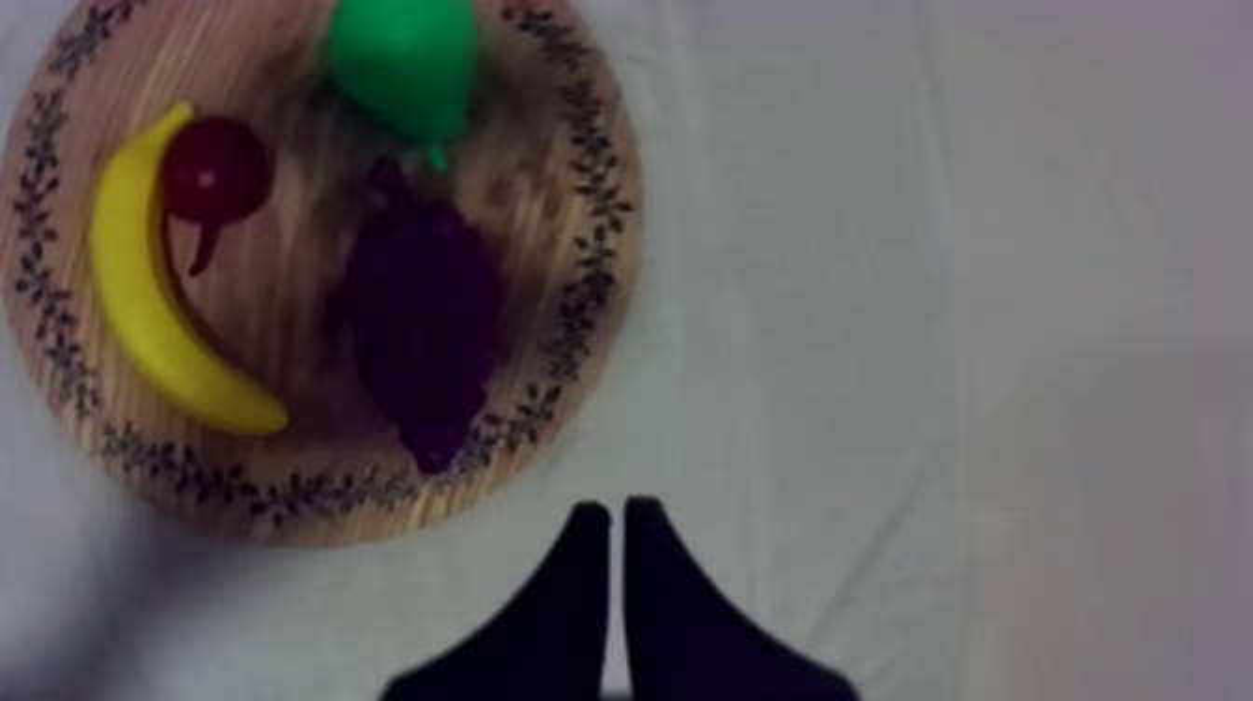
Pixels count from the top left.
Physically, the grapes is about 9 centimeters in length.
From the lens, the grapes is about 27 centimeters away.
